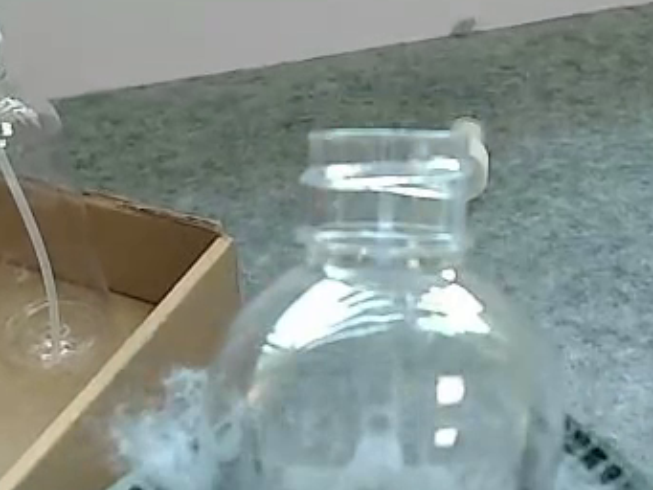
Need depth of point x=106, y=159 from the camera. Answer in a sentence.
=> It's about 15.5 inches away.
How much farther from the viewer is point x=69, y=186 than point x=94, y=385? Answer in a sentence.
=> That's about 1.6 inches.
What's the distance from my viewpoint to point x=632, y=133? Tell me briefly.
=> 15.7 inches.
